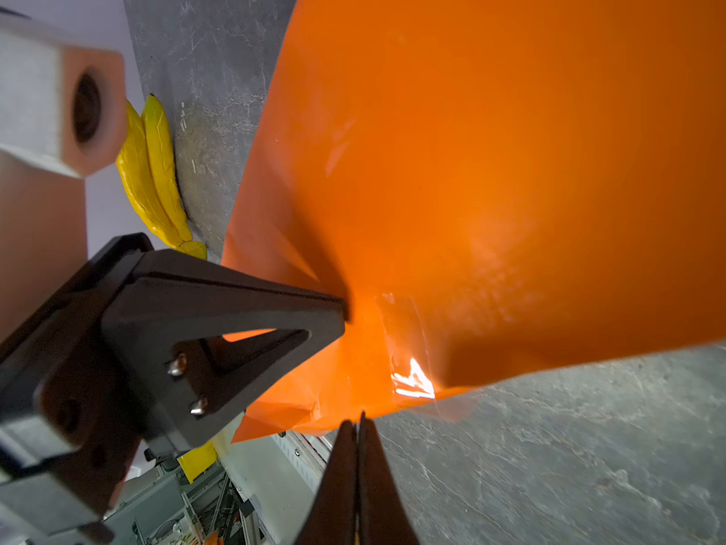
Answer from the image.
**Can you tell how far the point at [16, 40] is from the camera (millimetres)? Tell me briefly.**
Seen from the camera, the point at [16, 40] lies at a depth of 63 millimetres.

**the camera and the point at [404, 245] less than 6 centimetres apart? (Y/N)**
N

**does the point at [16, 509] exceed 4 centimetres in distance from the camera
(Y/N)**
Y

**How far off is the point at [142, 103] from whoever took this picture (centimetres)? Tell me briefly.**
In this image, the depth of the point at [142, 103] is roughly 46.3 centimetres.

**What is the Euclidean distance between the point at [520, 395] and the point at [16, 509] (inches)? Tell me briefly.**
The straight-line distance between the point at [520, 395] and the point at [16, 509] is 7.9 inches.

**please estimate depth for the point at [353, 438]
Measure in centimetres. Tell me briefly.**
The point at [353, 438] appears at a camera distance of 8.3 centimetres.

